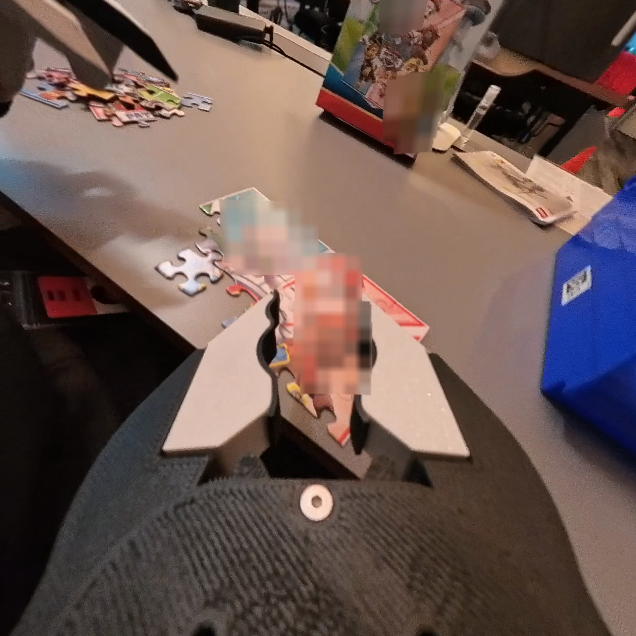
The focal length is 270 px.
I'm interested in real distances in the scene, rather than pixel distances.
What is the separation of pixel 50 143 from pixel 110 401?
9.88 inches

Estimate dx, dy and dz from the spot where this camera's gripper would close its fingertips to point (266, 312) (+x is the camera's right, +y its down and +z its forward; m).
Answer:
(-0.022, 0.012, -0.040)

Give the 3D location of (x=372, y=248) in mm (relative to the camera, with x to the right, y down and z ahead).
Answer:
(58, -73, 282)

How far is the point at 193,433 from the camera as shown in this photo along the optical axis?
66 millimetres

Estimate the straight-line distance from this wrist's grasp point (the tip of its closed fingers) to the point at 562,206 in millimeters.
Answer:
530

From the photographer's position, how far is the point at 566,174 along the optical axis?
576 mm

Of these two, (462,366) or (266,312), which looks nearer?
(266,312)

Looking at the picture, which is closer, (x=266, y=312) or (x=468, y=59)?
(x=266, y=312)

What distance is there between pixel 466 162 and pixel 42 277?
1.982 ft

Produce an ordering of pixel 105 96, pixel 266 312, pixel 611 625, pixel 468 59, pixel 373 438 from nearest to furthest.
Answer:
pixel 373 438
pixel 266 312
pixel 611 625
pixel 105 96
pixel 468 59

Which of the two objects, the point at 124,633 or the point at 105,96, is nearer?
the point at 124,633

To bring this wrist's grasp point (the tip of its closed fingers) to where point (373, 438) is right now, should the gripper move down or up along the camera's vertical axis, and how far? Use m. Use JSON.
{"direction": "down", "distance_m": 0.047}

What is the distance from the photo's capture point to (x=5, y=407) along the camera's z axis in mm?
141

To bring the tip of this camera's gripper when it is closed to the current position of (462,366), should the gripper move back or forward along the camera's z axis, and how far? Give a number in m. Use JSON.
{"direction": "forward", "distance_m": 0.071}

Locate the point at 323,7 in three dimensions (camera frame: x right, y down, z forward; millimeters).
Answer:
(29, -1772, 1524)

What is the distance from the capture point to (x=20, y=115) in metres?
0.262

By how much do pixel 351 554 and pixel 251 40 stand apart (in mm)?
788

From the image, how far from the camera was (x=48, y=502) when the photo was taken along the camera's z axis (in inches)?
5.46

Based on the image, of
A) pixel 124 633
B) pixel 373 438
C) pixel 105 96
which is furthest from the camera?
pixel 105 96

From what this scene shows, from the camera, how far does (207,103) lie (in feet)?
1.210

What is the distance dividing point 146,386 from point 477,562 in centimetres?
24.5

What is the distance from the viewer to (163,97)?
33.6cm

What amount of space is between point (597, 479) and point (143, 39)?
17.65 inches

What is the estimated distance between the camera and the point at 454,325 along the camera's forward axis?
24.8 centimetres

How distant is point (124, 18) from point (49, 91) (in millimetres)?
206

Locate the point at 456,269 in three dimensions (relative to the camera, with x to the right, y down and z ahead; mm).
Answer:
(154, -54, 297)

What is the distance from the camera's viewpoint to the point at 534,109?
161.3cm
